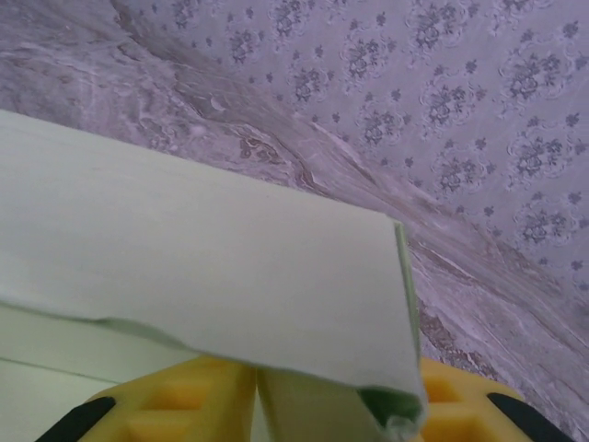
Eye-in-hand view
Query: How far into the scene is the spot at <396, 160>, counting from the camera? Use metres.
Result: 0.478
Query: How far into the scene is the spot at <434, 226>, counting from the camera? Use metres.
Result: 0.405
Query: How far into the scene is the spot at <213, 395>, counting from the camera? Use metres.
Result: 0.065
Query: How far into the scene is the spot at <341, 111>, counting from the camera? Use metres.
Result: 0.486
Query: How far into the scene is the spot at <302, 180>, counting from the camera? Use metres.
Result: 0.379
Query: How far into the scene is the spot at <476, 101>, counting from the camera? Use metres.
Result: 0.403
